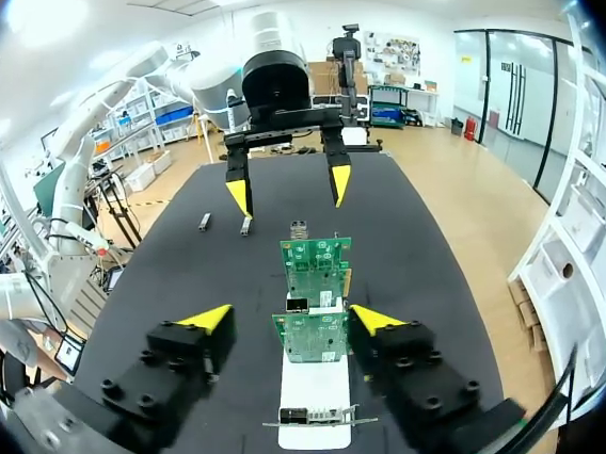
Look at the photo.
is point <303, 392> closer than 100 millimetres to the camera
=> No
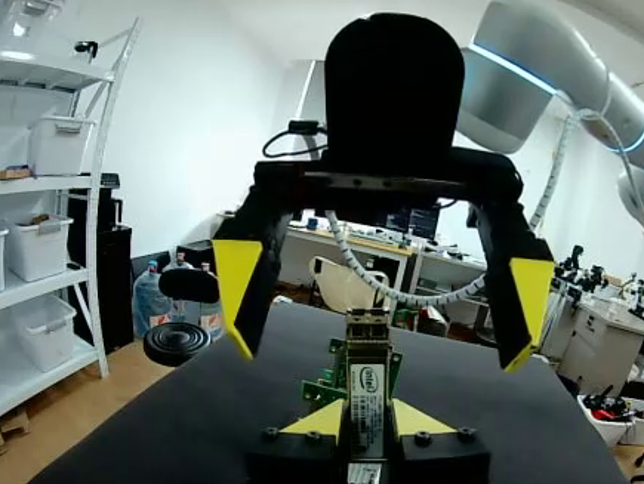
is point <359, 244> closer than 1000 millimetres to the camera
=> No
